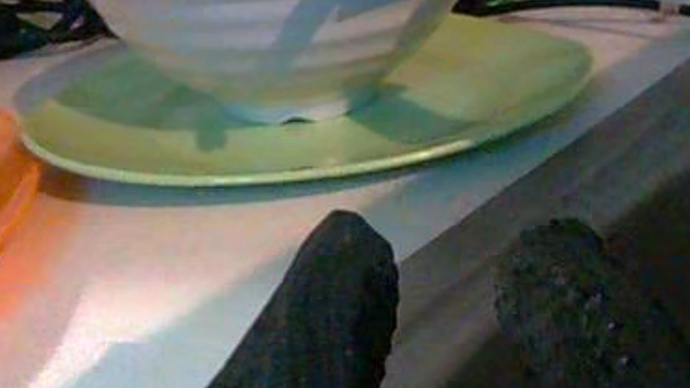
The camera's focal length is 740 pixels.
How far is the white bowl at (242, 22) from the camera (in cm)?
27.0
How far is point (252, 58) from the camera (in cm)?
25.3
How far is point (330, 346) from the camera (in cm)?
7.3
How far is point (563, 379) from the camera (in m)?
0.075
